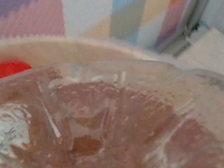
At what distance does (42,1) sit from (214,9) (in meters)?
0.47

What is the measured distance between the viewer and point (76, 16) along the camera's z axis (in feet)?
1.15

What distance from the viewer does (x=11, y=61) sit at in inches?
7.61

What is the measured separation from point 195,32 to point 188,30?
0.02 metres

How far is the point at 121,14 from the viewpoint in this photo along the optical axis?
0.43 metres

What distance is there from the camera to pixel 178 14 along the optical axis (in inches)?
24.94

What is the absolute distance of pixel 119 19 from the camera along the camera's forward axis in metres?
0.44

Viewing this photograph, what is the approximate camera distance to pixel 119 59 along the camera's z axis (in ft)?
0.63

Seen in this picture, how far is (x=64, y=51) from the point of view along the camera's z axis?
0.649 feet

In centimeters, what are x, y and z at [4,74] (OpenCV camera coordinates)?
(-7.4, -0.6, 18.8)

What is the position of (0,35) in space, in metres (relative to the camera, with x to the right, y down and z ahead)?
(-0.111, -0.047, 0.275)

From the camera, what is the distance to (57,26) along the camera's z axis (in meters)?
0.33

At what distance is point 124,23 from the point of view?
458 millimetres

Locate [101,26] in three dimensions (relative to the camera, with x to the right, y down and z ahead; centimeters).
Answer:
(-1.5, -8.5, 41.1)

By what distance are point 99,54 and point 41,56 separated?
1.70 inches
